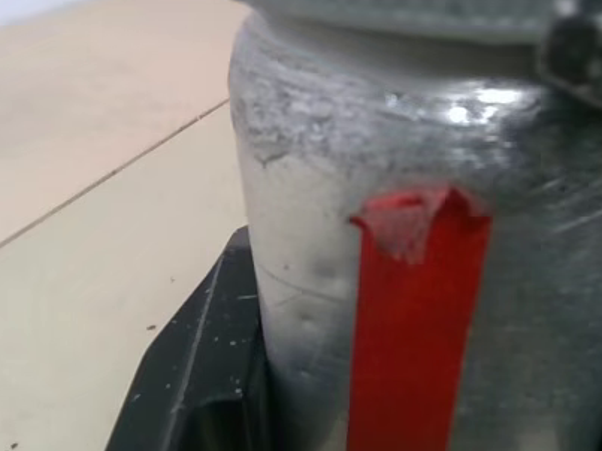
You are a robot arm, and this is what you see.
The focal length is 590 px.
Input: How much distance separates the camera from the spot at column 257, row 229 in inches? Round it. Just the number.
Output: 2
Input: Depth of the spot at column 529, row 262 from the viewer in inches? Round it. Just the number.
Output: 2
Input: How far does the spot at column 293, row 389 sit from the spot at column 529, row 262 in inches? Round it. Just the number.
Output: 1
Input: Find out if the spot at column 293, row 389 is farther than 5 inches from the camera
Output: No
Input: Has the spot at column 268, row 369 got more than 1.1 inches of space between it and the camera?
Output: Yes
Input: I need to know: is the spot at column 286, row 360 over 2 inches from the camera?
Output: Yes
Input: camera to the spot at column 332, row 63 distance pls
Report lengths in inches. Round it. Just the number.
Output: 2
